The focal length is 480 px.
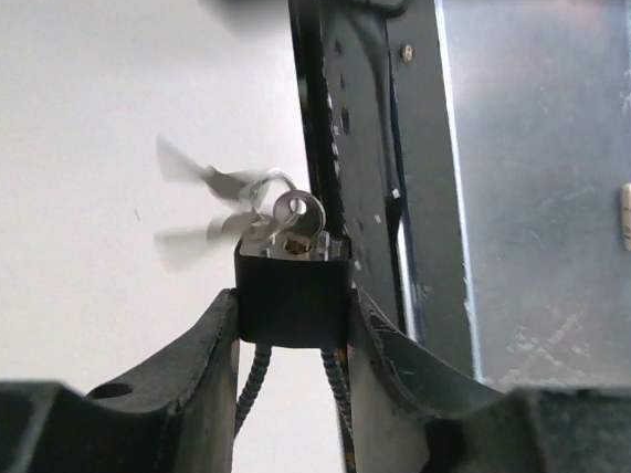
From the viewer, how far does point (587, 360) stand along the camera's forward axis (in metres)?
0.523

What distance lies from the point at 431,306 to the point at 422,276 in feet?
0.087

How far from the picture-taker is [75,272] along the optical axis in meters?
0.242

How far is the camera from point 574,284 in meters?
0.507

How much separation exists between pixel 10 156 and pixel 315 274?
184mm

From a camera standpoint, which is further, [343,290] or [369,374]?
[343,290]

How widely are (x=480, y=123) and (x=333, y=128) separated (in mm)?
161

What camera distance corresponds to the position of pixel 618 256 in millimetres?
564

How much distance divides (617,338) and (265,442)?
1.530ft

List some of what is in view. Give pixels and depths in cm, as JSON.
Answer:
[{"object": "small black padlock", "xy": [292, 285], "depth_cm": 13.0}, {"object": "silver key", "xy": [300, 217], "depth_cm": 13.2}]

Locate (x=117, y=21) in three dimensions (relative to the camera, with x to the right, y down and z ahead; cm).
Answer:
(-10.7, -11.6, 25.4)

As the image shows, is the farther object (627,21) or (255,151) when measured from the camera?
(627,21)

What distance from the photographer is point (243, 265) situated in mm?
131

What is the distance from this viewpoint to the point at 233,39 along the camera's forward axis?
0.963ft

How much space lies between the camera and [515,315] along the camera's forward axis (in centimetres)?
44.8

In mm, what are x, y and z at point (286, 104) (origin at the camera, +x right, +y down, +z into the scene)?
(-19, -87, 315)

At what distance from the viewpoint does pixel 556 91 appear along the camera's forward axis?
0.491 m

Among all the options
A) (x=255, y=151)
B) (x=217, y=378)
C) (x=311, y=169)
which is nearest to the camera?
(x=217, y=378)
